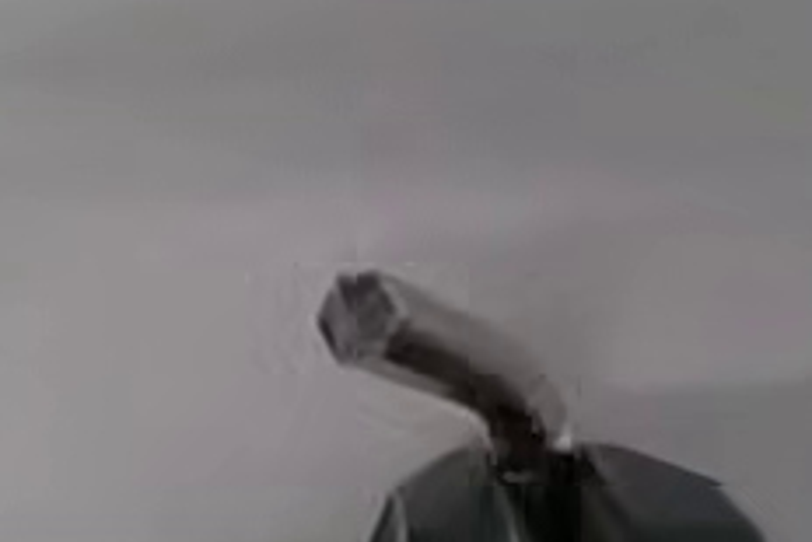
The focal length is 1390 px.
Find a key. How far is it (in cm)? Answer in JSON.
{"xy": [435, 347], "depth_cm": 9.9}
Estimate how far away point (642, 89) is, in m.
0.106
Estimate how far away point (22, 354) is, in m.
0.099
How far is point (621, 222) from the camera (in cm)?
10.4
